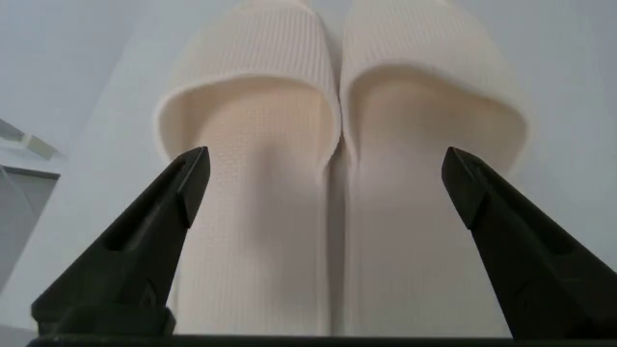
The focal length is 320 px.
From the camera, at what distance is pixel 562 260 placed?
0.074m

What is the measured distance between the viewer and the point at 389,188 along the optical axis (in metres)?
0.163

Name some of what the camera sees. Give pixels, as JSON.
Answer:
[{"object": "cream slippers", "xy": [395, 212]}]

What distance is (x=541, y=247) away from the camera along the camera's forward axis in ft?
0.254

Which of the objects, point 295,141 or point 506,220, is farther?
point 295,141

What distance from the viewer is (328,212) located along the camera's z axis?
6.29 inches

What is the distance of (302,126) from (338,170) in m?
0.033

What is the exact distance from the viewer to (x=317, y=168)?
0.555 ft

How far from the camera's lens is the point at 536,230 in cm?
8.3

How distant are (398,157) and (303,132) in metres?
0.054

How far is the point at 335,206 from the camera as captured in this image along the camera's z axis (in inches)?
6.33

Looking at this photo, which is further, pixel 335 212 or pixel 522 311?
pixel 335 212

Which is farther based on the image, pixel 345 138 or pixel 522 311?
pixel 345 138

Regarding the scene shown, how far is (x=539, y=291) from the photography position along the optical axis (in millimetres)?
75

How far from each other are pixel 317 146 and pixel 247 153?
0.128 ft

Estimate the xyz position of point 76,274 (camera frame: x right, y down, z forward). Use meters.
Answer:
(-0.049, 0.022, 0.067)

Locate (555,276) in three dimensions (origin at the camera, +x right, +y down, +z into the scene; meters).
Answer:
(0.056, 0.023, 0.070)

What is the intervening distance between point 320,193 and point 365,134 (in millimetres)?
42
